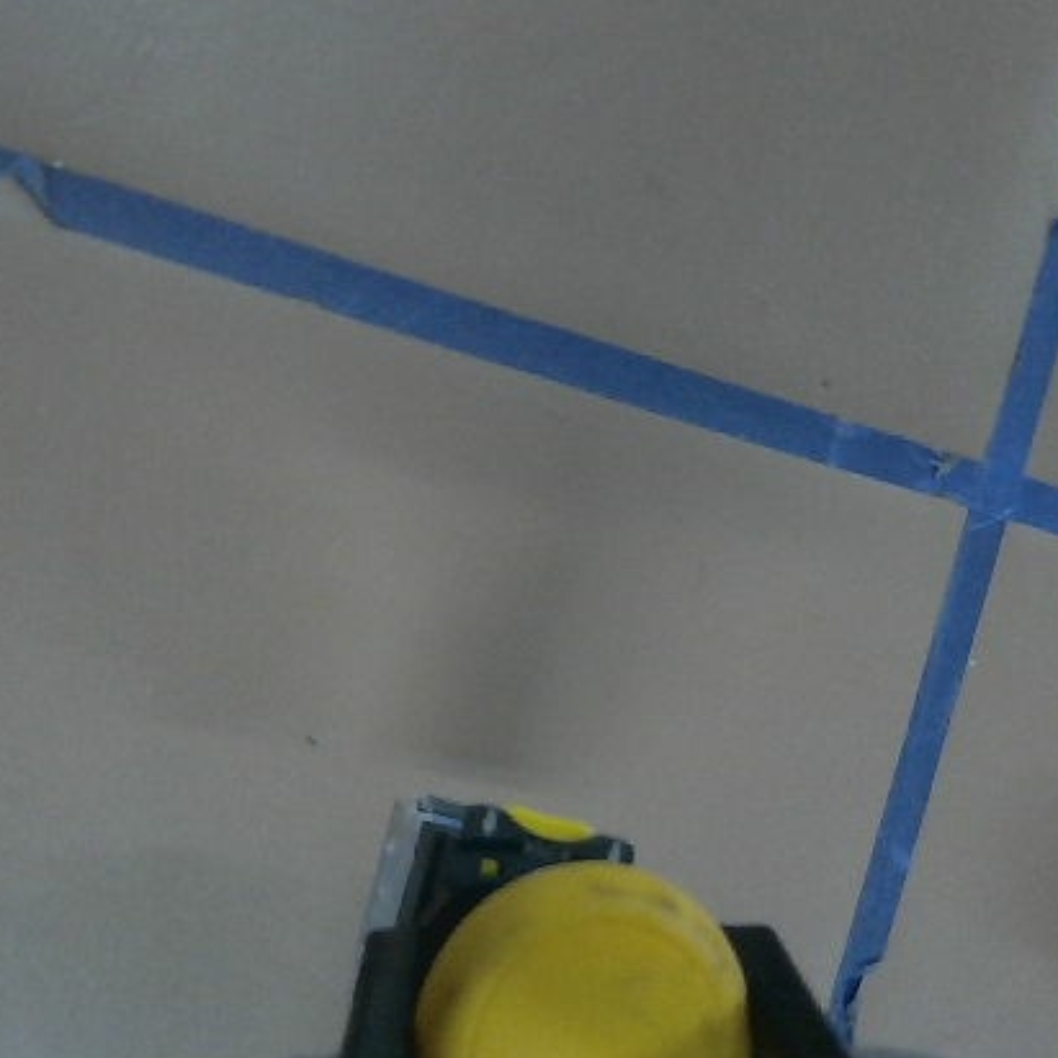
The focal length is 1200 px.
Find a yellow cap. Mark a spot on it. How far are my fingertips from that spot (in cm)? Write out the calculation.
Where the fingertips would meet: pixel (569, 1002), depth ~ 16.0 cm
Yellow cap: pixel (583, 1007), depth ~ 13.1 cm
Forward = object depth - fingertip depth = 13.1 - 16.0 = -2.9 cm
Right of the fingertips ~ -0.1 cm
Down from the fingertips ~ -1.0 cm
Distance = sqrt(forward**2 + right**2 + down**2) = sqrt((-2.9)**2 + (-0.1)**2 + (-1.0)**2) = 3.1 cm
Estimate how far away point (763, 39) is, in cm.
23.4
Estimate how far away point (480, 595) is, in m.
0.232
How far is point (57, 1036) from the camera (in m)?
0.221
